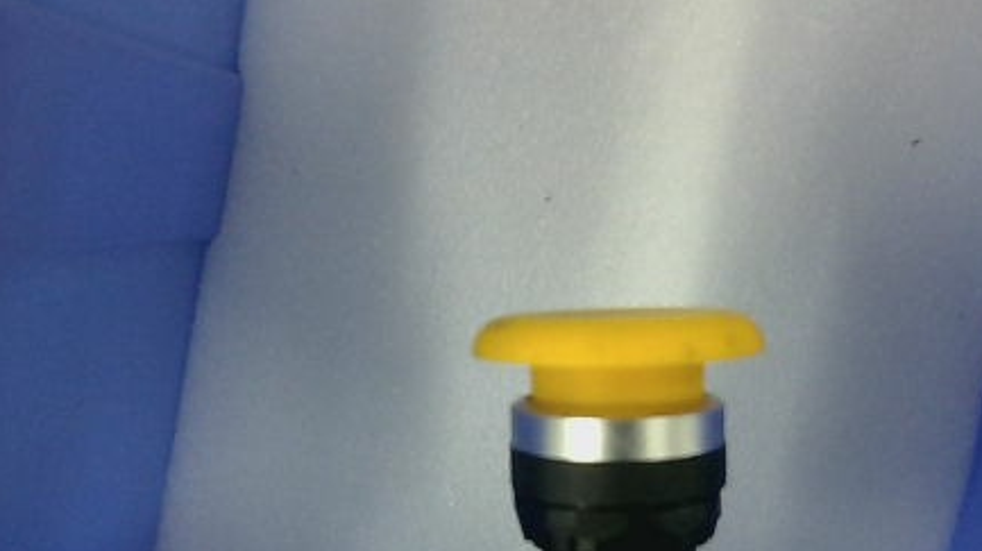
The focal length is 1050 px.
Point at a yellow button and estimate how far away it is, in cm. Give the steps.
Pixel: (620, 363)
Opposite edges: (619, 311), (619, 416)
Apparent size = 416 - 311 = 105 px
Actual size: about 1.3 cm
Depth = focal length * actual size / apparent size = 1050 * 1.3 / 105 = 13.0 cm
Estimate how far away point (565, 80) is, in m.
0.21
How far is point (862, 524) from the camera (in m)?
0.24
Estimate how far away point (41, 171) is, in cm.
13.3
